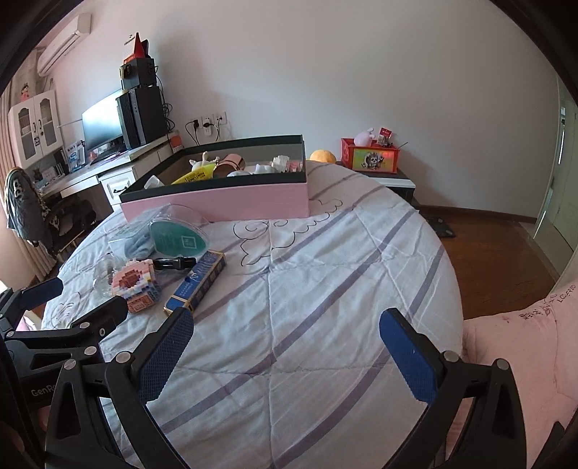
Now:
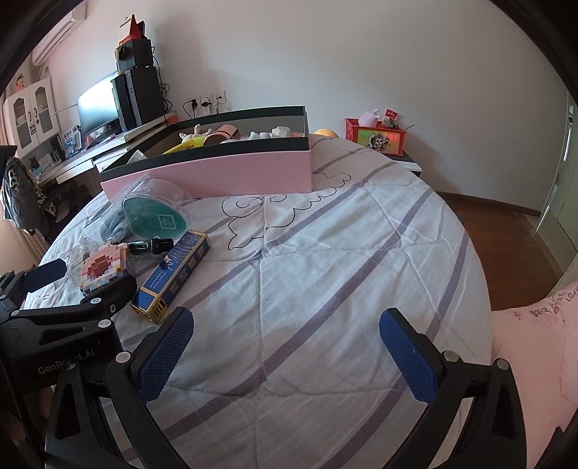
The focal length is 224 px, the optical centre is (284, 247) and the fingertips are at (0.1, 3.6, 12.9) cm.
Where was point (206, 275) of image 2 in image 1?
[225, 286]
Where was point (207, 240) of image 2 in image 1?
[224, 258]
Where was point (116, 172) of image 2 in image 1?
[135, 195]
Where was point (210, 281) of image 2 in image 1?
[229, 290]
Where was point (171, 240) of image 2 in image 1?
[194, 258]
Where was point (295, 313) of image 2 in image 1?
[297, 313]
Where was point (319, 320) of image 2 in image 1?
[315, 317]
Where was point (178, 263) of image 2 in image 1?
[202, 276]
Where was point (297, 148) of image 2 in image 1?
[296, 180]
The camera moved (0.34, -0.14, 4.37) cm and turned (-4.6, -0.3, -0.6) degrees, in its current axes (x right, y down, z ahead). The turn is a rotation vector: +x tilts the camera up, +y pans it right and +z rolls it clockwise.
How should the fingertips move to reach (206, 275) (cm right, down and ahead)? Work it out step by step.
Match in image 1: (225, 286)
Lens distortion: small
Corrected for the turn = (225, 286) rotated by (4.6, 0.3, 0.6) degrees = (227, 267)
Shift in x = 227 - 206 = 21 px
Pixels from centre = 227 - 284 = -57 px
Depth = (focal length × move right - pixels from centre × move ahead) / shift = (224 × 0.34 - (-57) × 4.37) / 21 = (76.16 - (-249.09)) / 21 = 325.25 / 21 = 15.5 cm
Right of the camera ≈ -5.7 cm
Down from the camera ≈ 2.1 cm
From the fingertips = (right, down, depth) - fingertips = (-5.7, 2.1, 15.5) - (0.1, 3.6, 12.9) = (-5.8, -1.5, 2.6) cm
Is that point where the fingertips would close? no
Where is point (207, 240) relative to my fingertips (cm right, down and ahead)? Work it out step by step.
Match in image 1: (224, 258)
Lens distortion: too large to triangulate
Depth by eye ≈ 16.9 cm
Right of the camera ≈ -6.1 cm
Down from the camera ≈ -0.5 cm
From the fingertips = (right, down, depth) - fingertips = (-6.1, -0.5, 16.9) - (0.1, 3.6, 12.9) = (-6.2, -4.1, 4.0) cm
Is that point where the fingertips would close? no
